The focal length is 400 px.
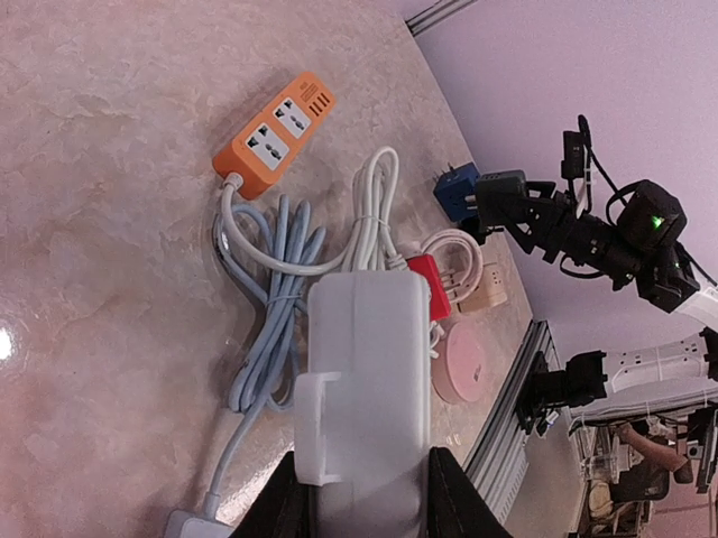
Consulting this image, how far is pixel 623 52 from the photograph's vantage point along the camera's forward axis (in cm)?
56.7

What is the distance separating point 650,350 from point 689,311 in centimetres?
20.1

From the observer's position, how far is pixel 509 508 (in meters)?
0.528

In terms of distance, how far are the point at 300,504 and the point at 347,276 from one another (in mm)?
55

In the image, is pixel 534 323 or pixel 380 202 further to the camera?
pixel 534 323

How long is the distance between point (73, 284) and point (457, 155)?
641 millimetres

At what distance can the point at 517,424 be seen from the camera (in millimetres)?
611

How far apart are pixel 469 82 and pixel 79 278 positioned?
813mm

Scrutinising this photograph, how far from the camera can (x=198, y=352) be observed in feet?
0.830

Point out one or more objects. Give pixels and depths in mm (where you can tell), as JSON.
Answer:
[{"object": "loose cables", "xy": [275, 325]}, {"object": "dark plug", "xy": [500, 193], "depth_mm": 434}]

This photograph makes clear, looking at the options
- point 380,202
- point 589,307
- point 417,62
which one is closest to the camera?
point 380,202

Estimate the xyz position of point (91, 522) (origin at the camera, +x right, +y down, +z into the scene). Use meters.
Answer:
(-0.159, 0.150, 0.163)

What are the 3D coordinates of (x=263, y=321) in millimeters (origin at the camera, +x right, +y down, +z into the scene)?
(-75, 40, 301)

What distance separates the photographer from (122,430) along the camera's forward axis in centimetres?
19.8

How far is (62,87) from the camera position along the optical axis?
0.207 m

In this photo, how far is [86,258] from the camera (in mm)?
208

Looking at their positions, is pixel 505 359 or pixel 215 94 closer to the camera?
pixel 215 94

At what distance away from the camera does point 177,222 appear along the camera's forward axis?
0.868 ft
